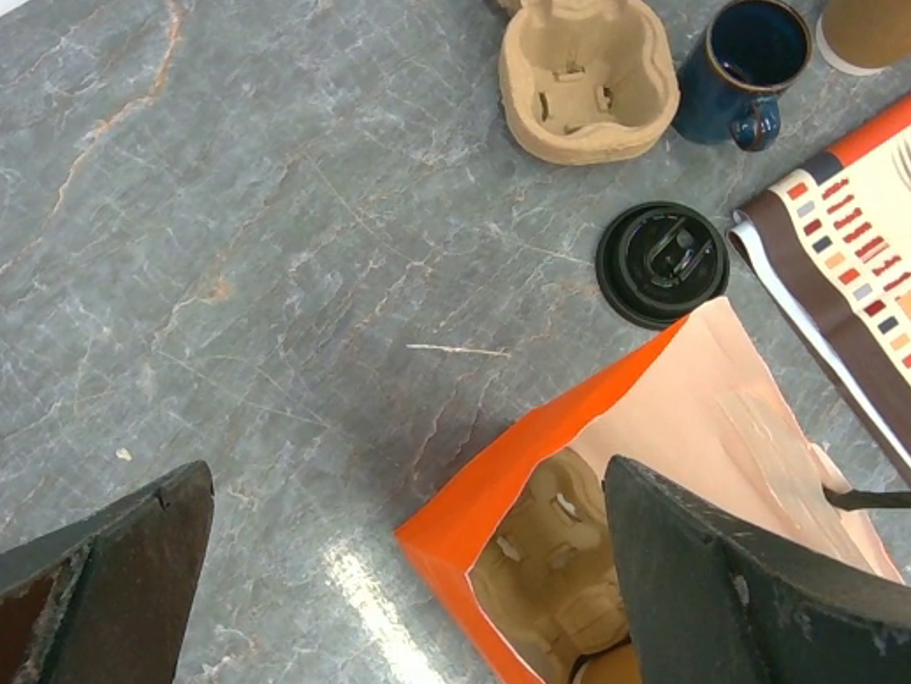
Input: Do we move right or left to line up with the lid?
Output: right
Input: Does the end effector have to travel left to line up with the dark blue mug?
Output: No.
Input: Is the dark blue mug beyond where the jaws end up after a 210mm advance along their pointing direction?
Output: Yes.
